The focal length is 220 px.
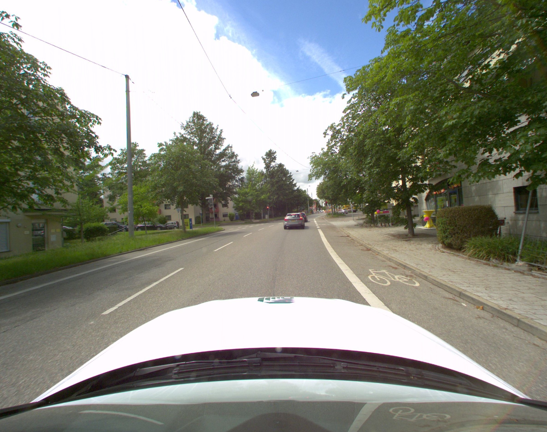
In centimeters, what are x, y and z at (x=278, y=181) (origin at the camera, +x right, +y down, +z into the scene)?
(119, -816, 5286)

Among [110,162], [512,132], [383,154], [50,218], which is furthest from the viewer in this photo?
[50,218]

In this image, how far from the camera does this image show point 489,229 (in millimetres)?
7289

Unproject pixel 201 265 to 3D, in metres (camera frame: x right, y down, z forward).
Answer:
(-2.18, 1.49, 6.76)

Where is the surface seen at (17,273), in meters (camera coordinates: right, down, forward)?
(-7.89, 1.75, 6.84)

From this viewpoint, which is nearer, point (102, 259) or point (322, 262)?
point (322, 262)

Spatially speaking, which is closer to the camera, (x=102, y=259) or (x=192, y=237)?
(x=102, y=259)

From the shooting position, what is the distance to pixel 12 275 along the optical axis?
674 centimetres

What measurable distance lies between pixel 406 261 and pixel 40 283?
10241 millimetres

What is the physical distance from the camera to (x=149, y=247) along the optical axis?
13.0 metres

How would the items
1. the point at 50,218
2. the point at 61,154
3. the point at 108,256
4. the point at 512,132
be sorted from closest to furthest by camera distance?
the point at 512,132 < the point at 61,154 < the point at 108,256 < the point at 50,218

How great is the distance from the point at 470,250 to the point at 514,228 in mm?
3498

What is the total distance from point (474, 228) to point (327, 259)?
4823 mm

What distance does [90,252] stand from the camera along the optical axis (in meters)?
10.1

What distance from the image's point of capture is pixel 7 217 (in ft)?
48.4

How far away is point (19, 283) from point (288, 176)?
2467 inches

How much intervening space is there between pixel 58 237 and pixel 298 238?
65.2 feet

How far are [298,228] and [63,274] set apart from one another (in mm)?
16328

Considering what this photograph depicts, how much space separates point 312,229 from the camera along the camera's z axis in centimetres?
1891

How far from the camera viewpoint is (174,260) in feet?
26.4

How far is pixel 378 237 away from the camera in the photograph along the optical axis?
39.0 ft

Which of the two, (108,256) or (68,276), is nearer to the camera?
(68,276)

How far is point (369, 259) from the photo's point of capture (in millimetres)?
7132
